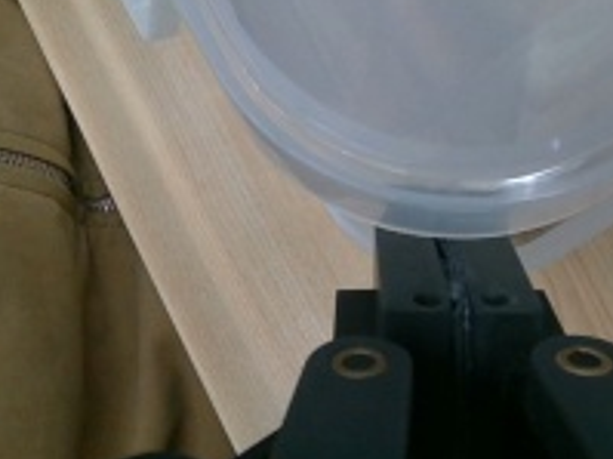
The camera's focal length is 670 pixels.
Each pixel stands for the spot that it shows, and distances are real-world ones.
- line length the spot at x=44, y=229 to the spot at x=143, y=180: 4 centimetres
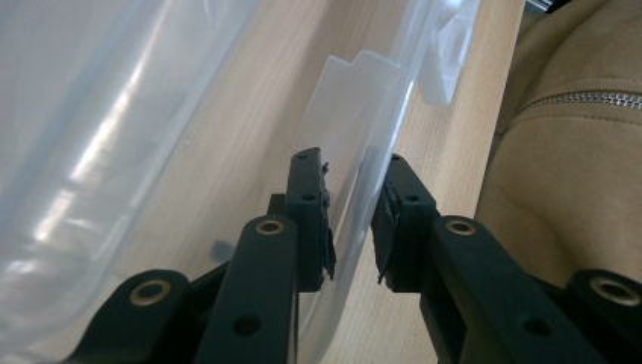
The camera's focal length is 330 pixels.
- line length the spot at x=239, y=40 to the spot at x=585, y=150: 19 centimetres
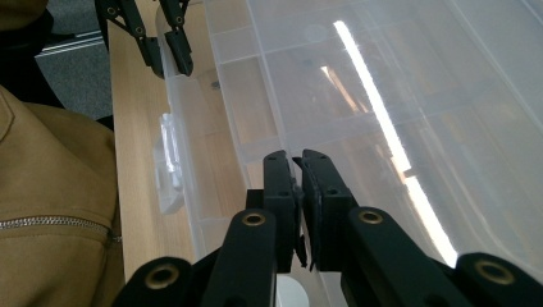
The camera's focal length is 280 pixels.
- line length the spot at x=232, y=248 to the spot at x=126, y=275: 25 centimetres
